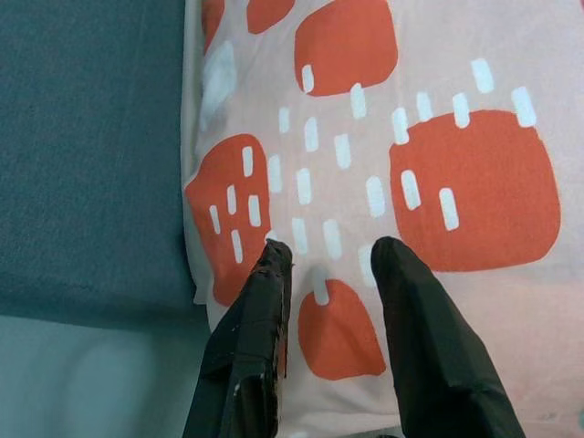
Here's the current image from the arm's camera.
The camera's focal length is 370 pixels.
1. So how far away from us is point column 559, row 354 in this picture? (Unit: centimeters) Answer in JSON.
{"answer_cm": 12.5}
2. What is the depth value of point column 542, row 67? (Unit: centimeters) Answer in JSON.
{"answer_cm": 12.9}
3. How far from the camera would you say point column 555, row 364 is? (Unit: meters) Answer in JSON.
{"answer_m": 0.125}
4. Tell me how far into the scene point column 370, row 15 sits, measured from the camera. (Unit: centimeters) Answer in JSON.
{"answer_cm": 16.1}
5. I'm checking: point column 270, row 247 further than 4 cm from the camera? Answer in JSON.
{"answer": true}
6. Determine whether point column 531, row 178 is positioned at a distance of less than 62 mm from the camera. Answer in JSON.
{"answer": false}
